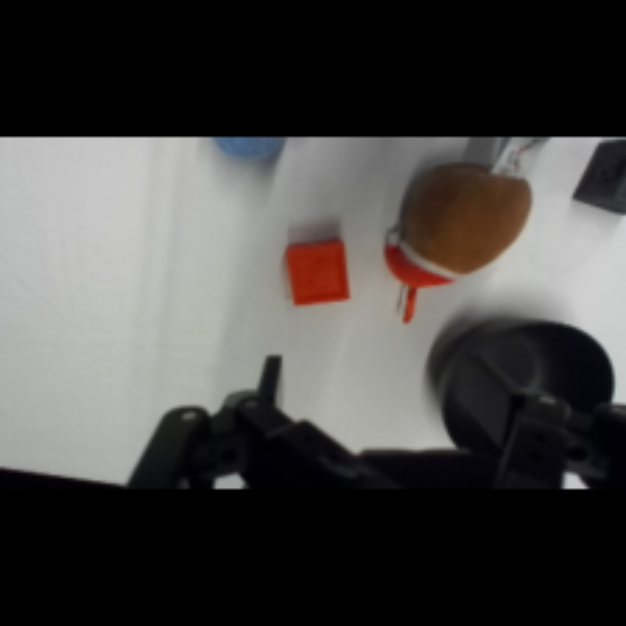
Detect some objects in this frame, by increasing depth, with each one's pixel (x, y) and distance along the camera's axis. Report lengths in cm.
brown plush toy: [456, 219]; 28.1 cm
black box: [602, 183]; 31.9 cm
red square block: [317, 269]; 32.1 cm
black bowl: [549, 359]; 38.6 cm

